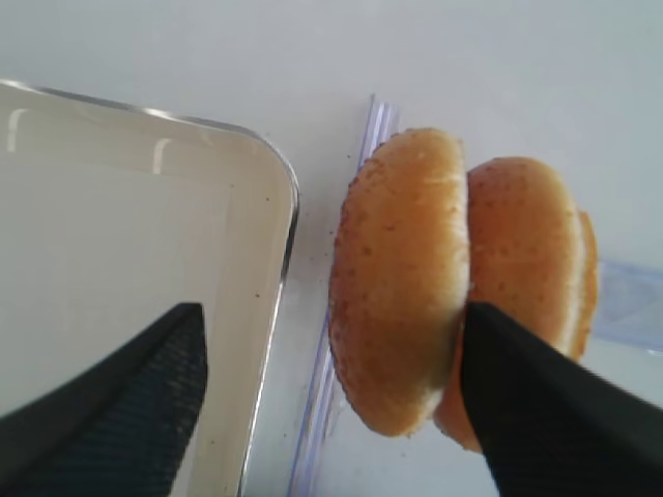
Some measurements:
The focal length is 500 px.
Compute the norm of the vector from the spot at pixel x=172, y=282 to the tray at x=125, y=224. No need to be exact.
3 centimeters.
Estimate the camera's range to the tray at x=125, y=224. No need to be exact.
22 centimeters.
How far is the spot at pixel x=353, y=221 from where the picture was taken? No need to be exact.
13 centimeters.
Which of the spot at pixel x=225, y=71 and the spot at pixel x=580, y=444 is at the greater distance from the camera?
The spot at pixel x=225, y=71.
How far away does the spot at pixel x=62, y=230 sit from the point where this was shot? No need to be exact.
23 centimeters.
How far is the spot at pixel x=53, y=173 from where the picture was taken? No need to be exact.
22 centimeters.
Camera-to-spot at pixel x=172, y=282 range? No need to be exact.
23 centimeters.
